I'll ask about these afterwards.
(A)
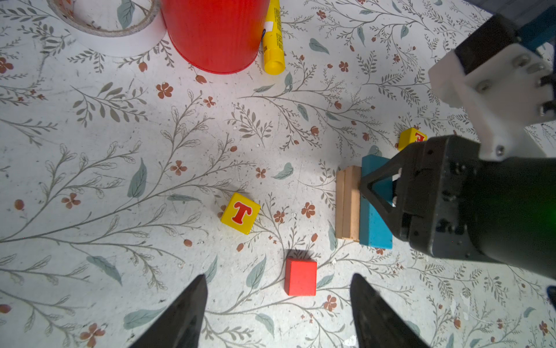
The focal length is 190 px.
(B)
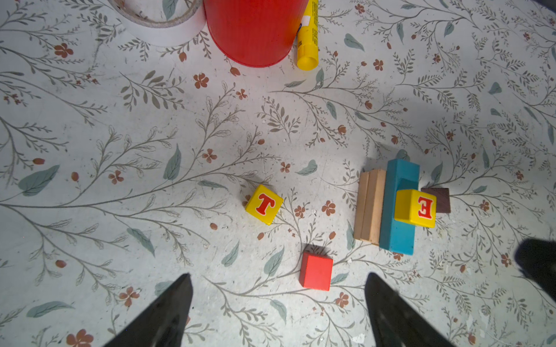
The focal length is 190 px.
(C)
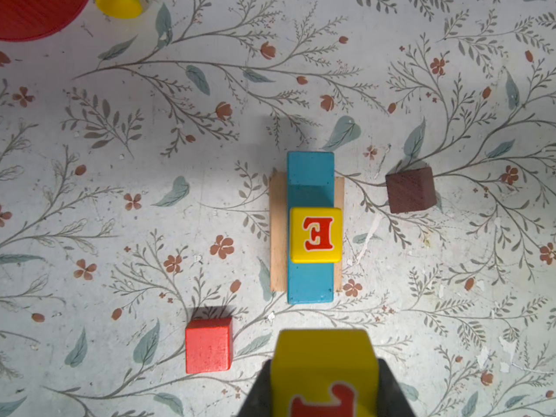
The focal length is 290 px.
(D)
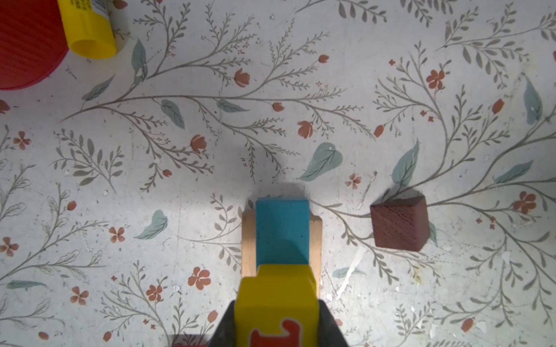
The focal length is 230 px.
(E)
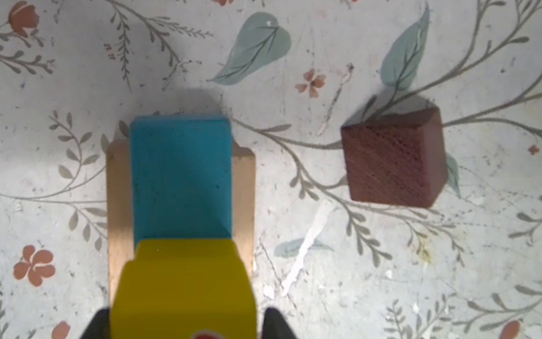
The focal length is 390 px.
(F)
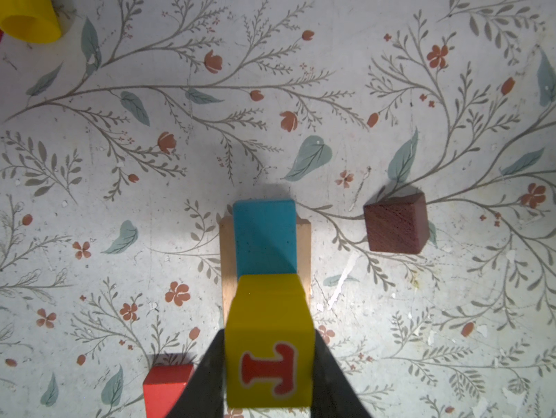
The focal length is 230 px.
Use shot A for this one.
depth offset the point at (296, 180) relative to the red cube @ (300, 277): 34 mm.
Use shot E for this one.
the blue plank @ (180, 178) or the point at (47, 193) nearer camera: The blue plank @ (180, 178).
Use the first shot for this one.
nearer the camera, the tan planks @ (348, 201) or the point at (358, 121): The tan planks @ (348, 201).
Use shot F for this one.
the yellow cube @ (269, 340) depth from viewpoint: 74 mm.
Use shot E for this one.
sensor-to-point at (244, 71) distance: 152 mm.
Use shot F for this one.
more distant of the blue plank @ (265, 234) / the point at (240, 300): The blue plank @ (265, 234).
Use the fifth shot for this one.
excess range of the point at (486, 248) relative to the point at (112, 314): 115 mm.
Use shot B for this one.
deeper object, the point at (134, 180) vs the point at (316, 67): The point at (316, 67).
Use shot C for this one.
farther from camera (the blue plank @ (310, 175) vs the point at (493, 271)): The point at (493, 271).
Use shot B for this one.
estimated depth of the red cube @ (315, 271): 203 mm.
